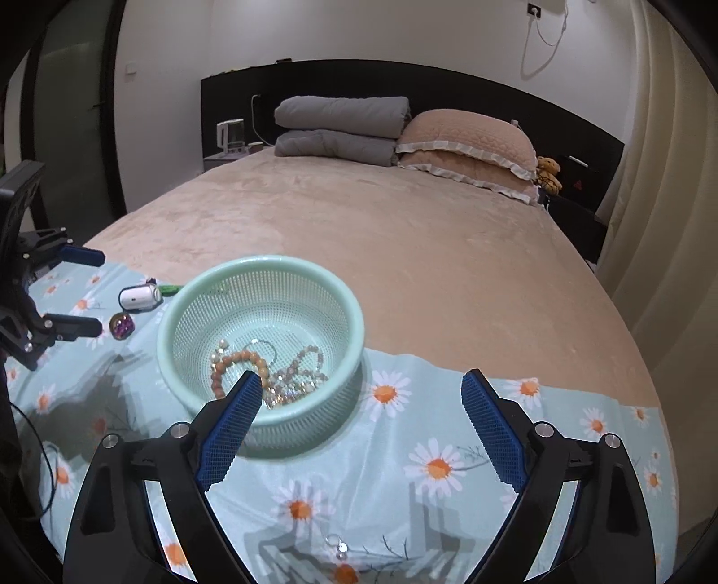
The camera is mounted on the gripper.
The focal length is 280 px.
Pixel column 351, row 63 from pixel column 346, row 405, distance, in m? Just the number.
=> 1.753
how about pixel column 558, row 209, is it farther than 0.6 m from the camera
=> Yes.
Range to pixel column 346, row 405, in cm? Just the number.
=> 27.2
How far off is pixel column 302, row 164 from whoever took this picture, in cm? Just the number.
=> 106.0
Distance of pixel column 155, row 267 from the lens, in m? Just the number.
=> 0.421
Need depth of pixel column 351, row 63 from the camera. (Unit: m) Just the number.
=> 1.185
